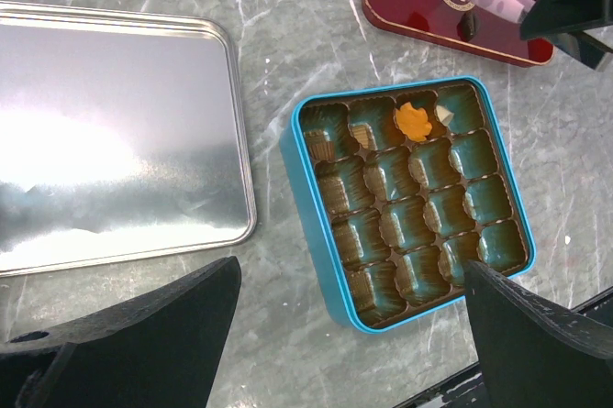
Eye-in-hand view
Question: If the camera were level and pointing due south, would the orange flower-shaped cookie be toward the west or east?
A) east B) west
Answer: B) west

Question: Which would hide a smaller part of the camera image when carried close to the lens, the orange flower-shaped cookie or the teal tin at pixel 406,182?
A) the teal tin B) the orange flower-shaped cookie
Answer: B) the orange flower-shaped cookie

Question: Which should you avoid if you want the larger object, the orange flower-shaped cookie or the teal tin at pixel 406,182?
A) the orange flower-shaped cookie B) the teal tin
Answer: A) the orange flower-shaped cookie

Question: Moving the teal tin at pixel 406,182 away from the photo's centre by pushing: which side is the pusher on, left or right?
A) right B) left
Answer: B) left

